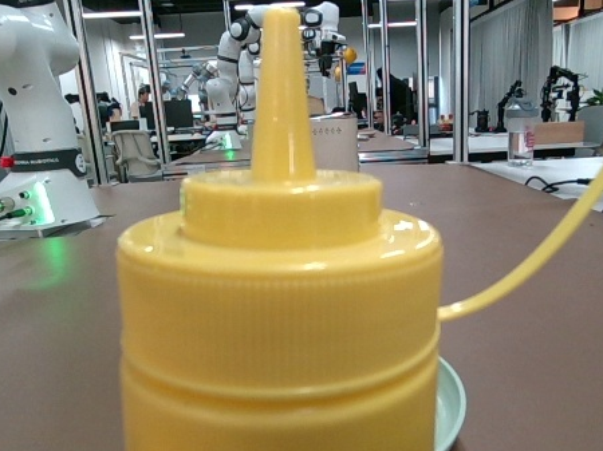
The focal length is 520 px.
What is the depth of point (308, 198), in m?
0.08
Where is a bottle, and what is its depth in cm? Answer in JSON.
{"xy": [282, 367], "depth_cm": 7.6}
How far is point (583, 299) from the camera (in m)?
0.51
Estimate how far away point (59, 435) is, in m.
0.33
